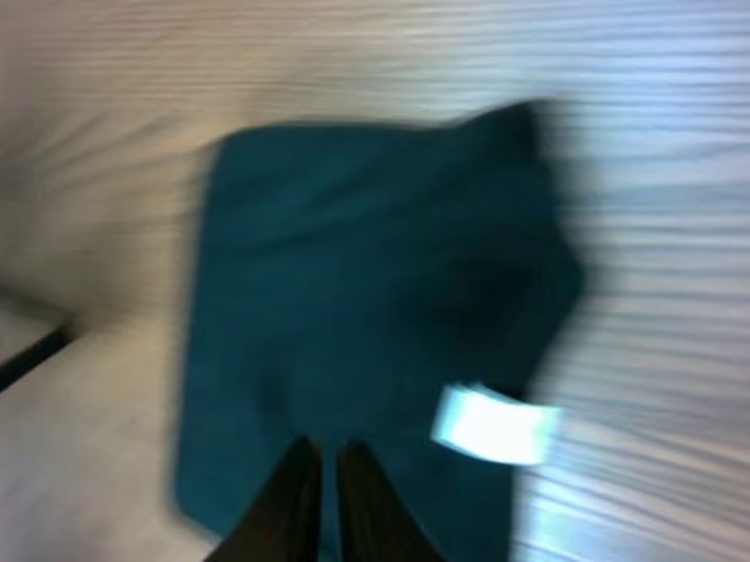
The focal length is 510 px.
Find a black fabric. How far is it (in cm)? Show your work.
Position in the image: (388, 286)
Edge pixels: (194, 299), (551, 339)
Apparent size = sqrt((551 - 194)^2 + (339 - 299)^2) = 359 px
Actual size ≈ 18.6 cm
Distance from the camera = focal length * actual size / apparent size = 510 * 18.6 / 359 = 26.4 cm
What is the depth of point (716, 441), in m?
0.21
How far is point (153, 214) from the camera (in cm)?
28.6
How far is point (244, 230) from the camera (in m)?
0.27
